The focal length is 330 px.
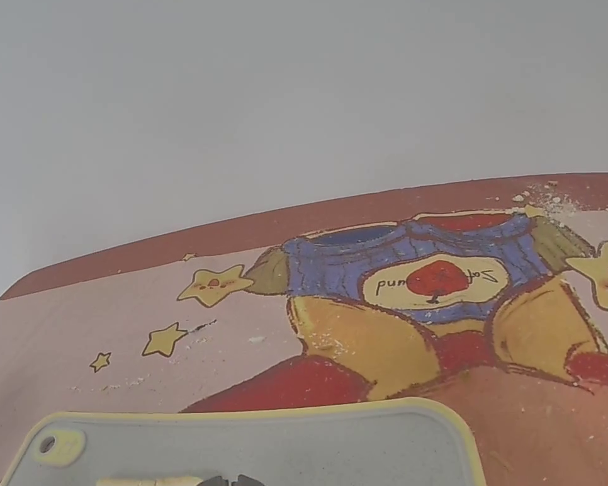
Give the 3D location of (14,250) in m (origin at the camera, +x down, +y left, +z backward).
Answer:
(-0.014, 0.539, -0.471)

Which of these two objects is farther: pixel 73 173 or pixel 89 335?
pixel 73 173

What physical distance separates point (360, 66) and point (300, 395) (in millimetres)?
304

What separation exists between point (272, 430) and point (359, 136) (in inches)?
11.84

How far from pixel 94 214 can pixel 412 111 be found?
0.43 meters

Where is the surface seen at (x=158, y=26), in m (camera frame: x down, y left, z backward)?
(-0.243, 0.141, -0.308)

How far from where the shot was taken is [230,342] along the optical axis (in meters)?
0.20

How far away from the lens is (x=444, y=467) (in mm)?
106

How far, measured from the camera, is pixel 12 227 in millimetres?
446

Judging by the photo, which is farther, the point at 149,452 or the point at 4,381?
the point at 4,381

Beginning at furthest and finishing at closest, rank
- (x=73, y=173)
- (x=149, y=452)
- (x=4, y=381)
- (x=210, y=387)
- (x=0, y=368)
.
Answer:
1. (x=73, y=173)
2. (x=0, y=368)
3. (x=4, y=381)
4. (x=210, y=387)
5. (x=149, y=452)

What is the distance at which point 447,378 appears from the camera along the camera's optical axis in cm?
14.5

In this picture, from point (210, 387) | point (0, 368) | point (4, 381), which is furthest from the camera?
point (0, 368)

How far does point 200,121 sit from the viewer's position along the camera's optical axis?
1.167 feet

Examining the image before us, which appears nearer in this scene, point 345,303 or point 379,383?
point 379,383

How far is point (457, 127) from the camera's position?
33.1 cm

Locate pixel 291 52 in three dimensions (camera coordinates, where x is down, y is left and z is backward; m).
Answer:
(-0.191, 0.006, -0.317)

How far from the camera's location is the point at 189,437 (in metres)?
0.14

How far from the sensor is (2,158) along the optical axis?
0.39 metres

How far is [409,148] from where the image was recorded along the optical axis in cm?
34.8

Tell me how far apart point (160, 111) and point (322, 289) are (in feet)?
0.93

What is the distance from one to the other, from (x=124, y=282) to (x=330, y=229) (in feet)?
0.75

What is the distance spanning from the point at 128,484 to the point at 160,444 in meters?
0.03
